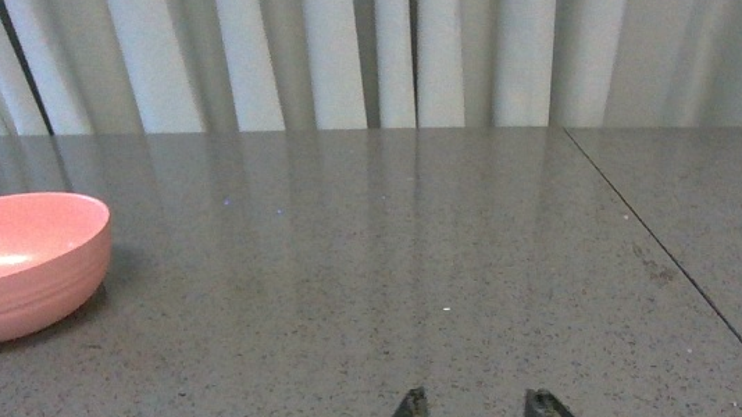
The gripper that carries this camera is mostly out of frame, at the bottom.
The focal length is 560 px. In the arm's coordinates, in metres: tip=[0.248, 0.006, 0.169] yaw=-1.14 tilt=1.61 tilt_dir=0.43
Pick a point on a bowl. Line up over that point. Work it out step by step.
Bowl: at (39, 246)
Going straight down, the gripper lands: below the picture
Offset right in the picture ~ -0.274 m
Offset up in the picture ~ 0.272 m
Picture right, in the arm's axes = (cos(yaw), sin(yaw)) = (cos(-1.14), sin(-1.14)) = (0.418, -0.909)
Picture up, in the arm's axes = (-sin(yaw), cos(yaw)) = (0.909, 0.418)
Move = offset right * picture right + offset up * picture up = -0.274 * (0.418, -0.909) + 0.272 * (0.909, 0.418) = (0.133, 0.363) m
Goal = tip + move = (0.248, 0.006) + (0.133, 0.363) = (0.381, 0.369) m
Distance to move = sqrt(0.133**2 + 0.363**2) = 0.387 m
Already lined up (within 0.02 m)? 0.387 >= 0.02, so no
